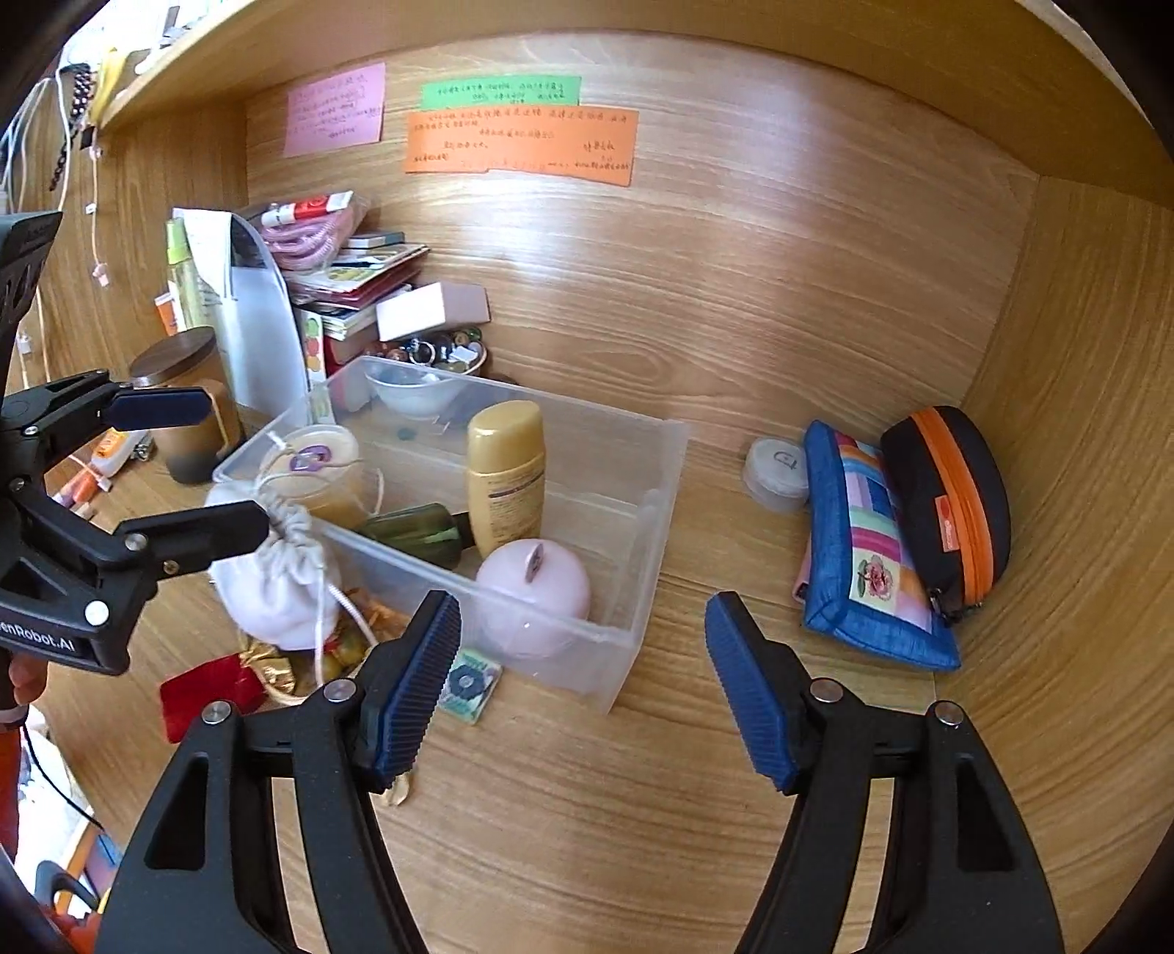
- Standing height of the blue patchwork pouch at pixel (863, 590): 7.1 centimeters
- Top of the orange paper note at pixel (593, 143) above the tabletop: 26.2 centimeters
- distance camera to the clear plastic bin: 31.6 centimeters
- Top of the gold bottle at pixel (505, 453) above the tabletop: 10.7 centimeters
